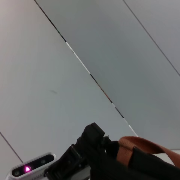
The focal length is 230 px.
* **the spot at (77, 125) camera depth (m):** 0.873
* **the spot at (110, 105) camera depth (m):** 0.925
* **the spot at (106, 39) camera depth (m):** 0.723
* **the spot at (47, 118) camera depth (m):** 0.849
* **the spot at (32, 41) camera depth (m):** 0.902
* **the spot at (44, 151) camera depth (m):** 0.822
